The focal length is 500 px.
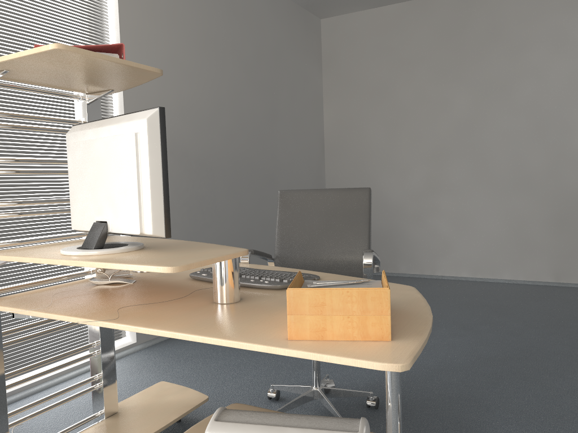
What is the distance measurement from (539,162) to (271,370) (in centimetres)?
351

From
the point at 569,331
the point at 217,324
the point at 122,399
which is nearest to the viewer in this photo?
the point at 217,324

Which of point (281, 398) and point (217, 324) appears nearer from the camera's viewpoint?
point (217, 324)

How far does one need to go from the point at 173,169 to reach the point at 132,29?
986mm

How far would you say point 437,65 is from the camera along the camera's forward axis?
5272mm

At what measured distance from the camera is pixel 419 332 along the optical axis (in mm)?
1138

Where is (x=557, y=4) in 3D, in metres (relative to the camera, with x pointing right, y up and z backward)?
(2.52, 2.00, -4.71)

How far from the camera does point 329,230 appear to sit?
2497 mm

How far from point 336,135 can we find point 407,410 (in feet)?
13.1

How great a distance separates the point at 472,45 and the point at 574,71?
3.22ft

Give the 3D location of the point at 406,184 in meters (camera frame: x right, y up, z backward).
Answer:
(1.29, 0.35, -5.53)

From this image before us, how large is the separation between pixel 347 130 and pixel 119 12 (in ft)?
10.4

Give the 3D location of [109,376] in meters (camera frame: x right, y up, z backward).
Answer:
(-0.74, -0.66, -2.08)

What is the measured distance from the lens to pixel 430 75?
531cm

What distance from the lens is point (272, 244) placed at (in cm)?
492

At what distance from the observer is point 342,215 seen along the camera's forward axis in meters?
2.51

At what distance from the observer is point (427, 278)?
5450 mm

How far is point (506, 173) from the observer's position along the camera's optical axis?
5030mm

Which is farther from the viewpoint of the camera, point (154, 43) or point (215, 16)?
point (215, 16)

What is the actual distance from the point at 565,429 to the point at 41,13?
336 centimetres

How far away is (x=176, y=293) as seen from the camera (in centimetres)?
164

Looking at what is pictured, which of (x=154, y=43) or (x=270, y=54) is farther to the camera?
(x=270, y=54)

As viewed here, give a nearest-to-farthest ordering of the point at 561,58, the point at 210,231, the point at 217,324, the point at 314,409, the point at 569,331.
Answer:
1. the point at 217,324
2. the point at 314,409
3. the point at 569,331
4. the point at 210,231
5. the point at 561,58
